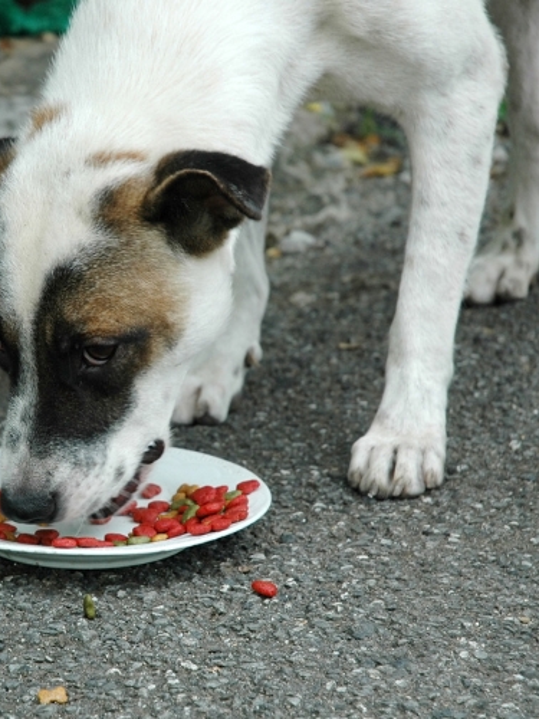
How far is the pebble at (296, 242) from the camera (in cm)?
618.0
